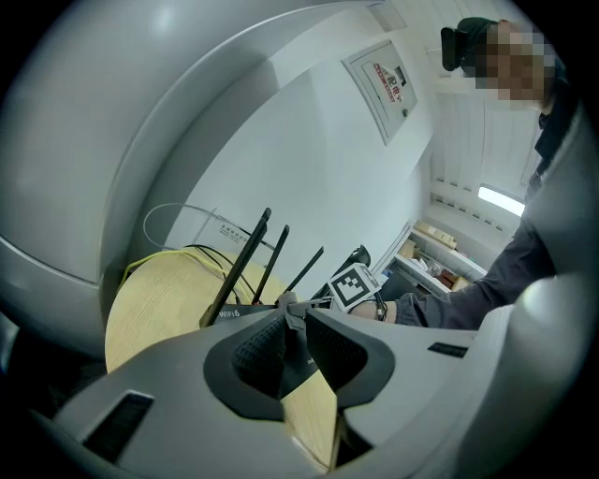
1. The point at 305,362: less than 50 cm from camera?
yes
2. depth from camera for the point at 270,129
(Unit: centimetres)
Approximately 39.9 cm.
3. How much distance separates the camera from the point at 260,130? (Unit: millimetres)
387 mm or so.
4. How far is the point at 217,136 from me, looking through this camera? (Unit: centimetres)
The depth is 34.2 cm.
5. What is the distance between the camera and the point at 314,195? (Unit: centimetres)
Estimated at 60.8 cm.
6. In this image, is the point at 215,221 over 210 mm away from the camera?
yes
